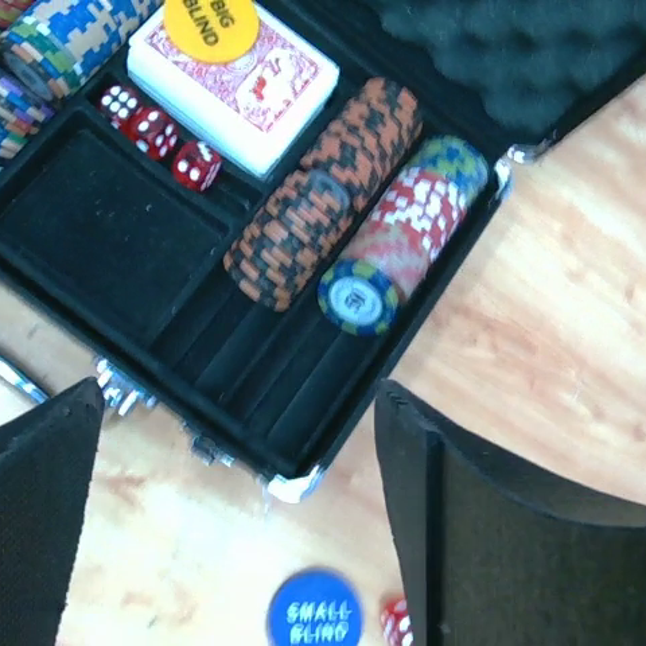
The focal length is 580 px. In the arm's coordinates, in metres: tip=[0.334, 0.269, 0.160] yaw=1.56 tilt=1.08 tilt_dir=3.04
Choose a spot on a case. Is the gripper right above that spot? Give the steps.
Case: at (84, 228)
Where the gripper would land: (199, 416)
Error right in the image ≈ -0.060 m
Error up in the image ≈ 0.091 m
Image right, in the arm's axes = (cos(yaw), sin(yaw)) = (cos(1.56), sin(1.56)) = (0.011, 1.000)
Image up, in the arm's axes = (-sin(yaw), cos(yaw)) = (-1.000, 0.011)
Move = error right * image right + error up * image up = -0.060 * (0.011, 1.000) + 0.091 * (-1.000, 0.011) = (-0.092, -0.059) m
New position = tip + move = (0.334, 0.269) + (-0.092, -0.059) = (0.242, 0.210) m
Length of the move = sqrt((-0.092)^2 + (-0.059)^2) = 0.109 m
Lined up (within 0.02 m)? 0.109 >= 0.02, so no
